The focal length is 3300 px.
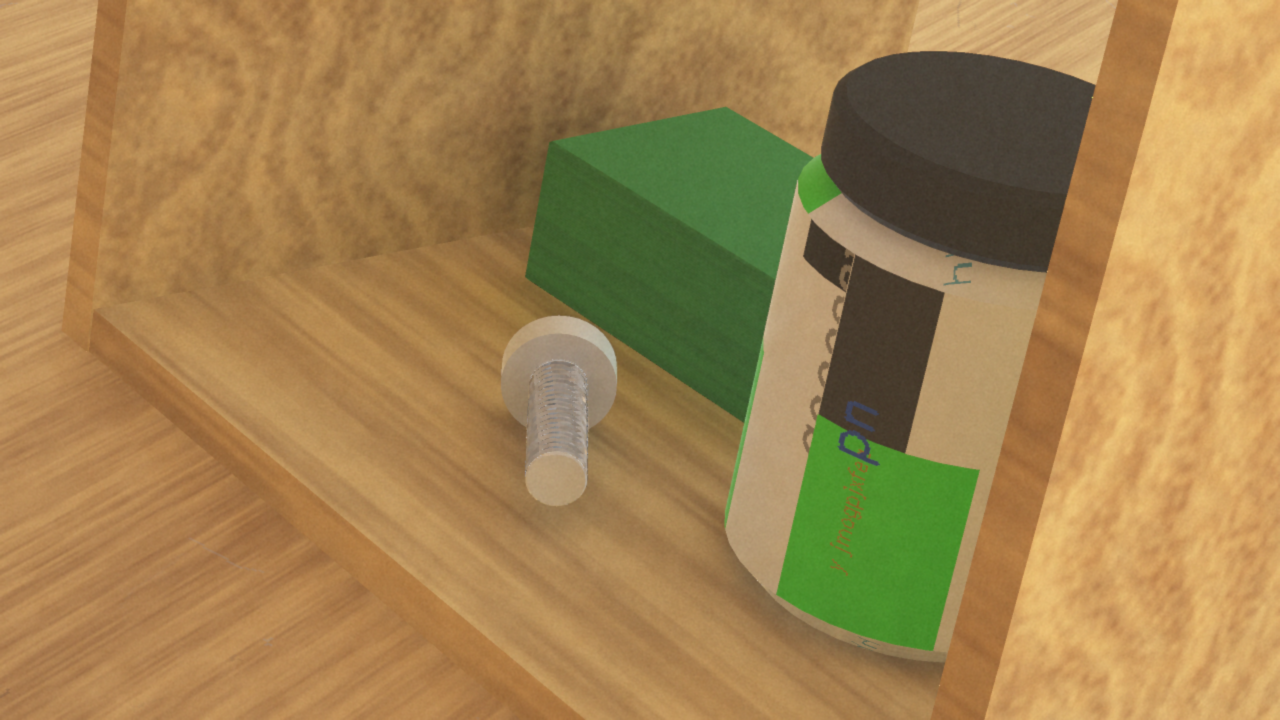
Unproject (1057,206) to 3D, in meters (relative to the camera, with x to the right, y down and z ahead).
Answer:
(0.071, -0.026, 0.558)

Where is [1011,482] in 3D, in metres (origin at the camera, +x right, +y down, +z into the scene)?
(0.054, 0.018, 0.478)

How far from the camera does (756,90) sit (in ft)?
2.516

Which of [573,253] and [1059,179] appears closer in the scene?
[1059,179]

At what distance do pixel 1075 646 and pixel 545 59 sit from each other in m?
0.260

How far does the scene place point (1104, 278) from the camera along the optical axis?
458mm

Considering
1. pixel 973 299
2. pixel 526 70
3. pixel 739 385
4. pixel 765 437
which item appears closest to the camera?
pixel 973 299

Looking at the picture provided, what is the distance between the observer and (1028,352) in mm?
471

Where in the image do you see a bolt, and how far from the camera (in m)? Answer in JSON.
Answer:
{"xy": [558, 400], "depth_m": 0.631}

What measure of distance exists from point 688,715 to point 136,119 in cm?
17.2

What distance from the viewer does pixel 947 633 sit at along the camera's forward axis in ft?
1.947

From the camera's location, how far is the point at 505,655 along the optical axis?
0.580 meters

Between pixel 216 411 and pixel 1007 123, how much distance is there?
0.165m

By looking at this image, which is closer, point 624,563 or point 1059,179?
point 1059,179

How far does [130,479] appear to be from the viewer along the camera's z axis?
0.629 m

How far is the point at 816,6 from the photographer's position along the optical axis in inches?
30.19

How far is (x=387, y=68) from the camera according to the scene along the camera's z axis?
0.688 m
